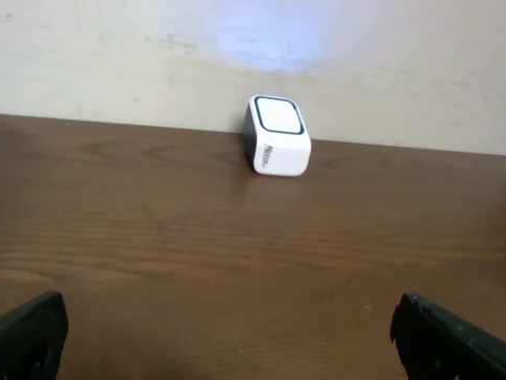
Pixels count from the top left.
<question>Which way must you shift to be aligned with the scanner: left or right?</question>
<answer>Right.</answer>
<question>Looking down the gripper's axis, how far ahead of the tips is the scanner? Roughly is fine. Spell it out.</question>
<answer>Four hundred fourteen millimetres.</answer>
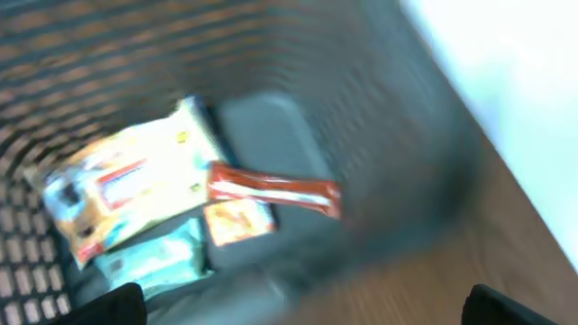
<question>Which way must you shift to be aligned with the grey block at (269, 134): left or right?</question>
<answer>Left.</answer>
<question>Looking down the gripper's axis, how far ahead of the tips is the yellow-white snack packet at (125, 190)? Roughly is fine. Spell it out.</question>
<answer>Two hundred eighty millimetres.</answer>
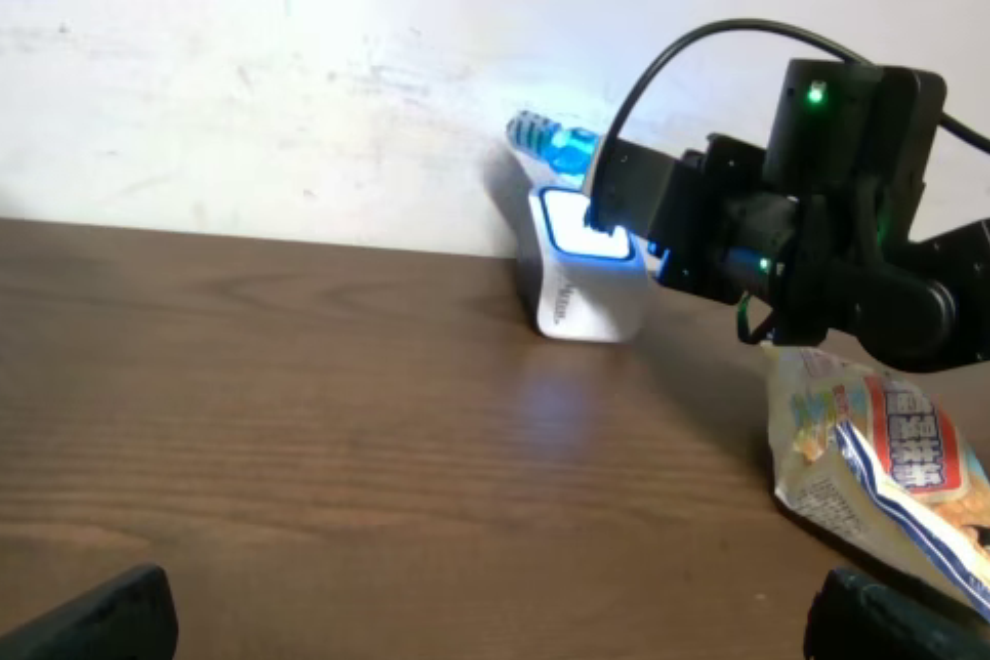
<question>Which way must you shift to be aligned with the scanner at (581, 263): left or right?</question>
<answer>Right.</answer>
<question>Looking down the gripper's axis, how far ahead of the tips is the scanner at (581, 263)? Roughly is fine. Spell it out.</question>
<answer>Four hundred eleven millimetres.</answer>
